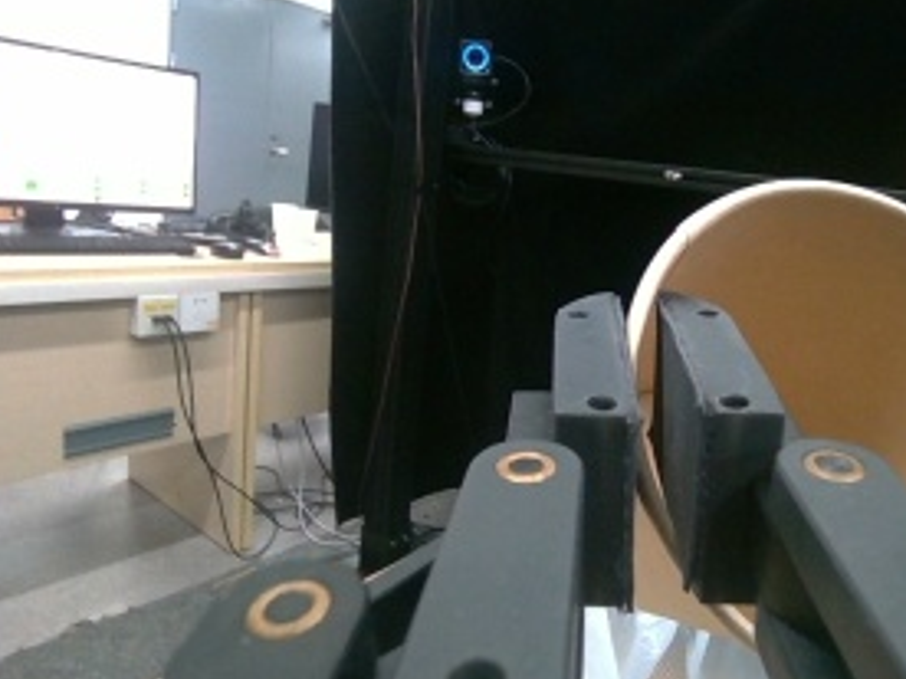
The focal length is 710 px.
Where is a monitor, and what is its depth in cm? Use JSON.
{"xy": [50, 129], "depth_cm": 152.8}
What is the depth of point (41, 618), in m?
1.43
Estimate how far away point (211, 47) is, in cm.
417.0
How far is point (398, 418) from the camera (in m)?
1.61
